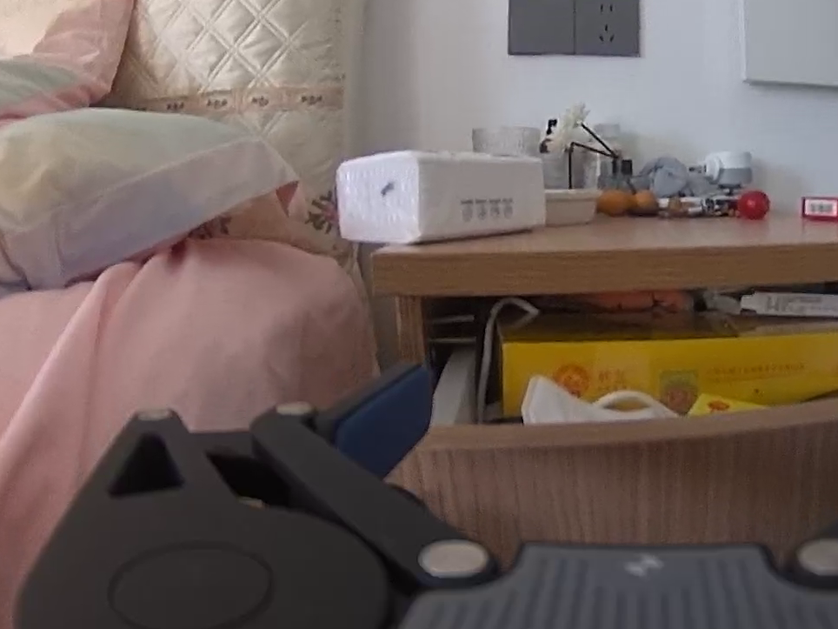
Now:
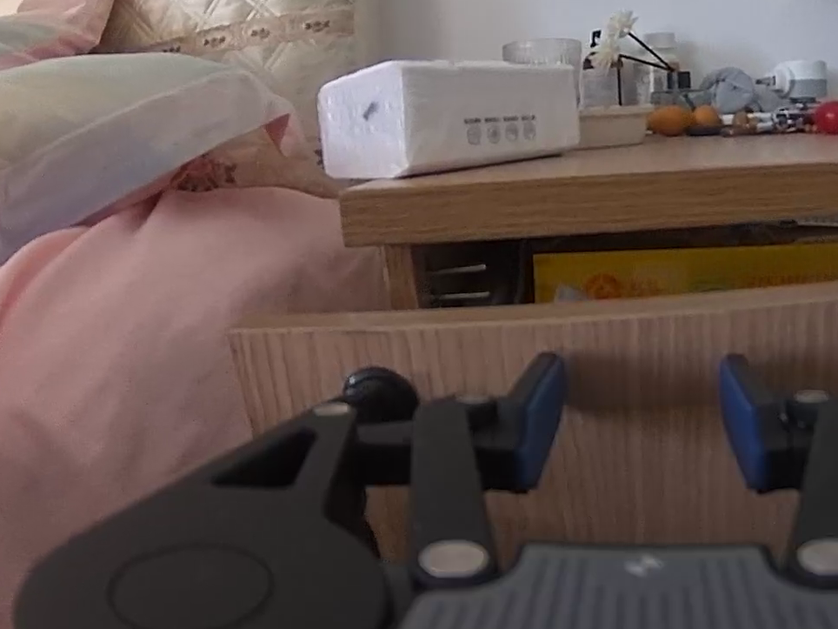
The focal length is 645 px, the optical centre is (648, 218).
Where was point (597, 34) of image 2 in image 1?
[553, 123]
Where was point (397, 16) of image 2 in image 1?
[375, 93]
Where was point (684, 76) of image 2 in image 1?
[627, 163]
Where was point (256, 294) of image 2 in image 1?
[281, 331]
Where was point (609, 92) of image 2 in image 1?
[561, 174]
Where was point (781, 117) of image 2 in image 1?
[710, 202]
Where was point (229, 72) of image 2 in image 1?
[247, 138]
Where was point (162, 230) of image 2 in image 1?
[201, 272]
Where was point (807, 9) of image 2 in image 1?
[737, 104]
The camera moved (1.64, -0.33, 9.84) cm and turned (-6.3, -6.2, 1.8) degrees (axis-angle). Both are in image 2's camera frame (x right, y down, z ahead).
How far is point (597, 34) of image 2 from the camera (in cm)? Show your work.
Match in image 1: (553, 123)
Lens distortion: small
With the camera's turn undone = (553, 123) rotated by (6.3, 6.2, -1.8) degrees = (618, 52)
Parallax in x = 618 - 597 = 21 px
Pixels from centre = 618 - 648 = -30 px
Depth = (focal length * move right - pixels from centre * move ahead) / parallax = (645 * 1.64 - (-30) * 9.84) / 21 = (1057.8 - (-295.2)) / 21 = 1353 / 21 = 64.4 cm
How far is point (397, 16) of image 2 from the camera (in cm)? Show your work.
Match in image 1: (375, 93)
Lens distortion: too large to triangulate
Estimated depth: about 67.5 cm
